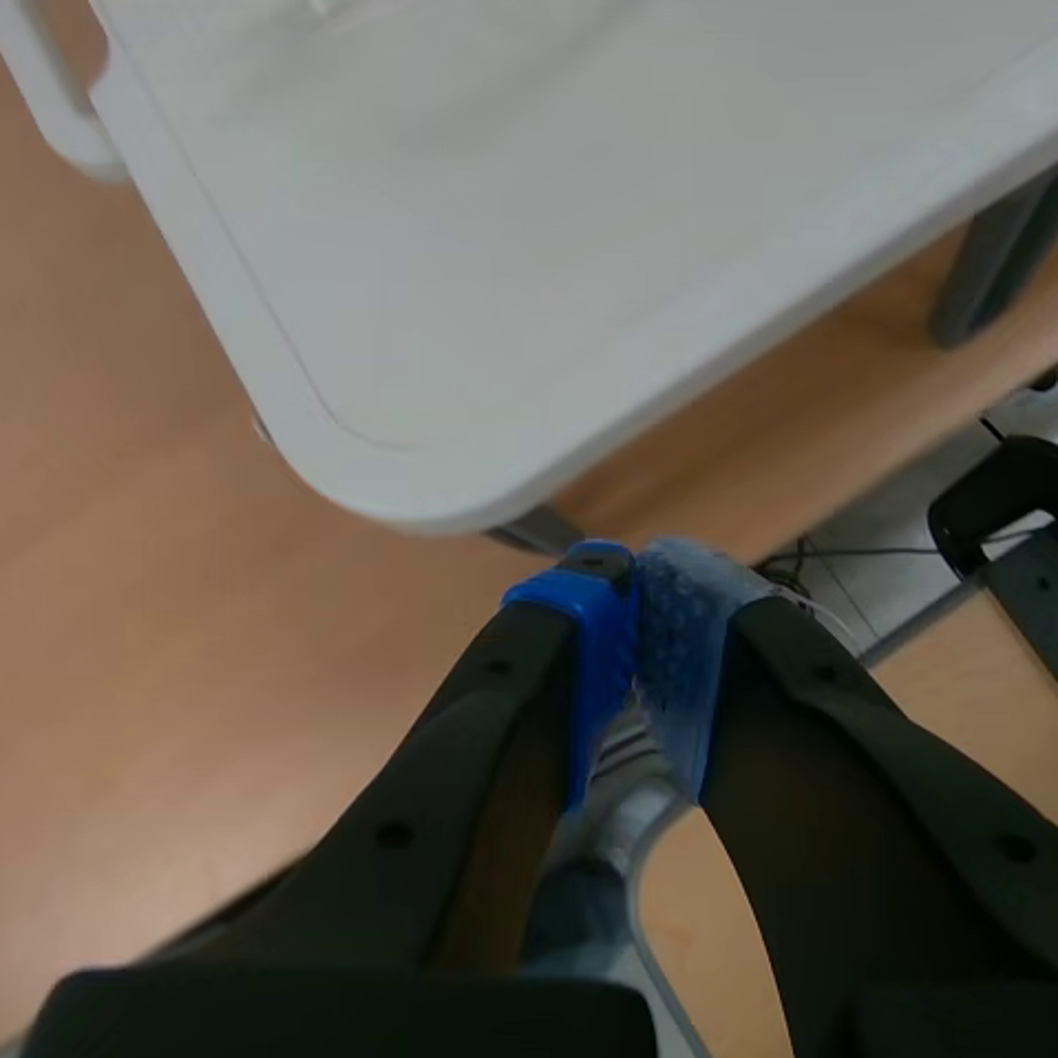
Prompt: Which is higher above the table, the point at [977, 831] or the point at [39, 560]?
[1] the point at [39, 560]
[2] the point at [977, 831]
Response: 2

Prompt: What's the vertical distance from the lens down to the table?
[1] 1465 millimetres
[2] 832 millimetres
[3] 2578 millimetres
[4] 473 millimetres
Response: 4

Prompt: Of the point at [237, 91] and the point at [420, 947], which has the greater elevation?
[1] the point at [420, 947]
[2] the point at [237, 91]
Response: 1

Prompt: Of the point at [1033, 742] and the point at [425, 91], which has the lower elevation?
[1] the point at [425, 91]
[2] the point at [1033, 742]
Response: 2

